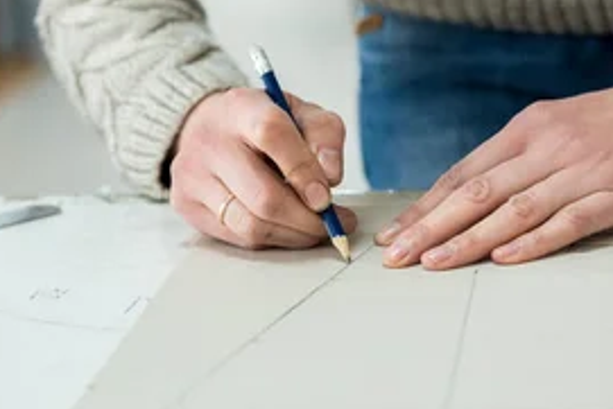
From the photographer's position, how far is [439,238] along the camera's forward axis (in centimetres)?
89

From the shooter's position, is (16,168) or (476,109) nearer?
(476,109)

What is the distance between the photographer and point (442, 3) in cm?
116

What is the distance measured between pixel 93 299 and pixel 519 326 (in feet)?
0.75

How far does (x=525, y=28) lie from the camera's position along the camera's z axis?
1147mm

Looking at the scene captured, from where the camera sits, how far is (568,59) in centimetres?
115

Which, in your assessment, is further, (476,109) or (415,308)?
(476,109)

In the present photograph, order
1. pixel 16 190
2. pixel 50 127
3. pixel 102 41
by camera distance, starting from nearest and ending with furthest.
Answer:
pixel 102 41 < pixel 16 190 < pixel 50 127

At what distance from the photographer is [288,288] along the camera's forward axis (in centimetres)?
86

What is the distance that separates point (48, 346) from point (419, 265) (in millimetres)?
218

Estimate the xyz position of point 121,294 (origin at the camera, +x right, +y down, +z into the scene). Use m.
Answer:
(-0.10, 0.05, 0.86)

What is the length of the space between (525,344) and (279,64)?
10.2 ft

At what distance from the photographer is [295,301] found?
0.83 metres

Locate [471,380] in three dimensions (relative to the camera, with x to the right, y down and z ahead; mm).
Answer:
(73, 78, 713)

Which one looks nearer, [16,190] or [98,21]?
[98,21]

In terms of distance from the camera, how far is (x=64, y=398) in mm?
717

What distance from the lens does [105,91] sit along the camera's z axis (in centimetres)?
103

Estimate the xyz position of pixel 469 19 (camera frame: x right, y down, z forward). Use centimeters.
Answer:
(12, -13, 116)

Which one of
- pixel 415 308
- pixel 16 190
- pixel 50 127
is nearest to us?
pixel 415 308

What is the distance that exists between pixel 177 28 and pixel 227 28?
3299 mm

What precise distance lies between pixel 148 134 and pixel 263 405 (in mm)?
337

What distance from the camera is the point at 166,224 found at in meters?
1.00

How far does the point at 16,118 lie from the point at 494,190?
2794 millimetres
